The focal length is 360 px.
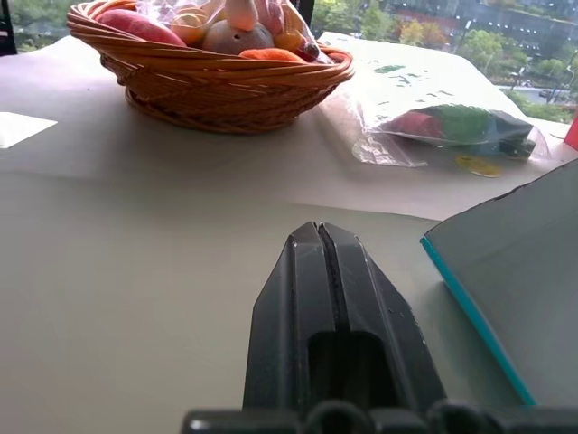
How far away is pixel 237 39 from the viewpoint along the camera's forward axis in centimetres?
33.5

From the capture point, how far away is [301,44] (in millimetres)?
370

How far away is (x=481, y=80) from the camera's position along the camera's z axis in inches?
18.21

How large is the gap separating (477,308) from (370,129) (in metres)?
0.221

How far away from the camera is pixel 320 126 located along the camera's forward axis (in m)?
0.425

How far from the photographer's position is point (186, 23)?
33.6 cm

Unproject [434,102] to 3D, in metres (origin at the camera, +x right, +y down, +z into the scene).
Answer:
(0.153, -0.121, 0.368)

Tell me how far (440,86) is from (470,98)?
0.036 m

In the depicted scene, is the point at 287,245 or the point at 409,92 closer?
the point at 287,245

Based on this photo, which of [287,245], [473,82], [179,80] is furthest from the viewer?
[473,82]

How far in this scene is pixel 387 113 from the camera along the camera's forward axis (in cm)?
35.7

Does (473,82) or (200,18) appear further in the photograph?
(473,82)

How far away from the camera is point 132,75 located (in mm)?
271

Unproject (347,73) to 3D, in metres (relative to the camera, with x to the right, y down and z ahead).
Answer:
(0.053, -0.129, 0.316)

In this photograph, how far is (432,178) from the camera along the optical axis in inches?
13.78

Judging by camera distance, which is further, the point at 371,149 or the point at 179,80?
the point at 371,149

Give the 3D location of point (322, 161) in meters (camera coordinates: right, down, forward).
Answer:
(0.034, -0.055, 0.343)

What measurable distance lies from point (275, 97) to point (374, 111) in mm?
117

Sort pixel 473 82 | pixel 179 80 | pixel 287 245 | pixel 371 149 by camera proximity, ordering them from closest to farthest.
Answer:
pixel 287 245 → pixel 179 80 → pixel 371 149 → pixel 473 82

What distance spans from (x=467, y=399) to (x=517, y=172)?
0.336 m

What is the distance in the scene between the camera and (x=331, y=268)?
70 millimetres

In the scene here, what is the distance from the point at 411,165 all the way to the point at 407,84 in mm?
105

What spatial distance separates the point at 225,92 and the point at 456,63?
0.359 m
